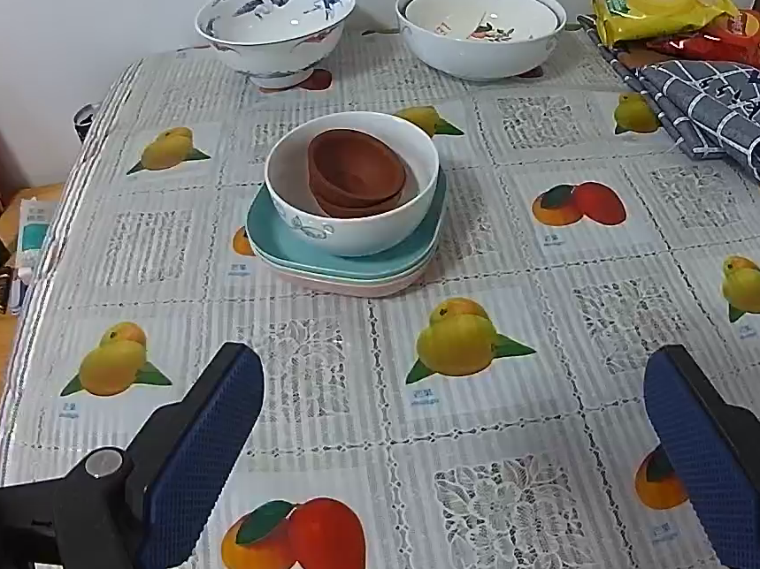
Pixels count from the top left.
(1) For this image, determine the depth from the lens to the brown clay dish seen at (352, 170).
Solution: 40.3 cm
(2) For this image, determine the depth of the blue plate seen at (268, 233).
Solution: 38.8 cm
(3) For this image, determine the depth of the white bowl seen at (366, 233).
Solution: 34.2 cm
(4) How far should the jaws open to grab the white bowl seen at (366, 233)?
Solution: 12.0 cm
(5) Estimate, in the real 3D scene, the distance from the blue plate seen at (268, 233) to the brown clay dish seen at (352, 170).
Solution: 7.9 cm
